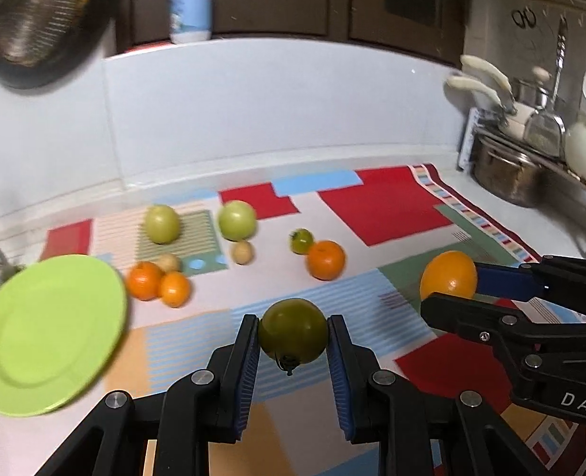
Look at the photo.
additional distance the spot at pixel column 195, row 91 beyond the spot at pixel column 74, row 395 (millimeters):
207
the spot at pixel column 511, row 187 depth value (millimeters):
489
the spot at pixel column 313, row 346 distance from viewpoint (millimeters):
105
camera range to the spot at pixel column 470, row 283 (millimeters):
133
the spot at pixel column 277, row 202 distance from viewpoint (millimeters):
432
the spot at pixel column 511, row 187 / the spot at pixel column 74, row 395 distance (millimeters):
756
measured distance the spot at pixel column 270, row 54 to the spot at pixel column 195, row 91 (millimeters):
123
